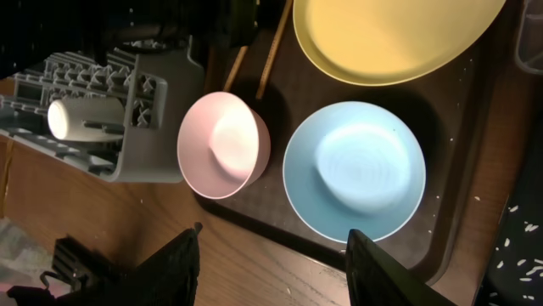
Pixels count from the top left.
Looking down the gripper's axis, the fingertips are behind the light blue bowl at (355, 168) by 6.6 in.
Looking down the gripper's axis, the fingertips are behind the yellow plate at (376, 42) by 8.5 in.
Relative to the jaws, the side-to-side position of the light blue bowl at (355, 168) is 3.3 in to the right.
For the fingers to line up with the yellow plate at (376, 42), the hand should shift 4.1 in to the right.
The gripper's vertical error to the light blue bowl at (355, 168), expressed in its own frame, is 2.2 in down.
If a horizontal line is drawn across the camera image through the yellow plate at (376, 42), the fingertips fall below it.
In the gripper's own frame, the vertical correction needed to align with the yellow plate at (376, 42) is 2.2 in up.
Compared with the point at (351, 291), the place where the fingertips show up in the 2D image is higher.
